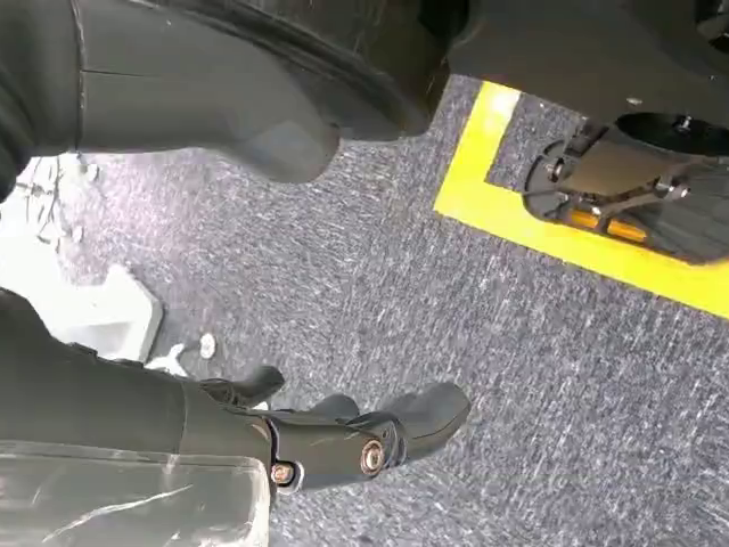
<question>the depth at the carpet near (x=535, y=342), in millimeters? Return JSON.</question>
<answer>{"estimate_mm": 491}</answer>
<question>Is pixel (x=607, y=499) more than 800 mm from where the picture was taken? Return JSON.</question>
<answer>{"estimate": false}</answer>
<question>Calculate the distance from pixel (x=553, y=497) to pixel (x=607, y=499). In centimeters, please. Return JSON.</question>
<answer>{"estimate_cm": 4.7}</answer>
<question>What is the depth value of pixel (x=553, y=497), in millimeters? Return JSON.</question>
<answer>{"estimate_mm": 466}</answer>
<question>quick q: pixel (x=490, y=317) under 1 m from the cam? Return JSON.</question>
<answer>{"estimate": true}</answer>
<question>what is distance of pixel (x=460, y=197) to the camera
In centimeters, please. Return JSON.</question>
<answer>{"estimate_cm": 56.3}</answer>
